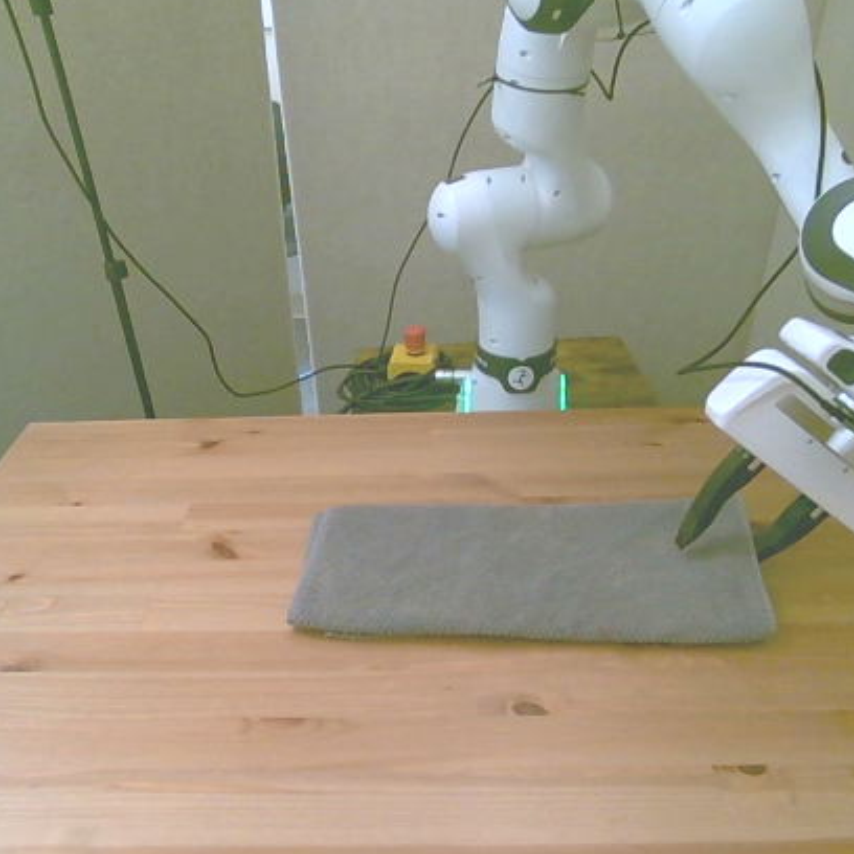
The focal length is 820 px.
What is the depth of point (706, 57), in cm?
68.2
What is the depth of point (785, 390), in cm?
62.7
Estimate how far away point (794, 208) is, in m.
0.747
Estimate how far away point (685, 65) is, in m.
0.708
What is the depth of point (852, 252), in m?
0.609
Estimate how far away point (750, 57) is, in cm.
67.4
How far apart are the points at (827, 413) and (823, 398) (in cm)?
2.0
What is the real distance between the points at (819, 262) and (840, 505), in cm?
19.9
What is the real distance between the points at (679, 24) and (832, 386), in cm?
33.0
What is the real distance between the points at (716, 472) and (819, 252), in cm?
18.6
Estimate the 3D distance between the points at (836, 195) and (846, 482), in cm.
22.5
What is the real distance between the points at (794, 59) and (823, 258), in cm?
19.2
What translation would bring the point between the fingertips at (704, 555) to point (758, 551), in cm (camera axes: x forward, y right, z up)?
-0.9, 4.4, 0.4
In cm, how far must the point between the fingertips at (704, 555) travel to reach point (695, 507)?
5.1
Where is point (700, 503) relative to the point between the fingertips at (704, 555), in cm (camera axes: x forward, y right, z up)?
-2.7, -1.4, 4.7
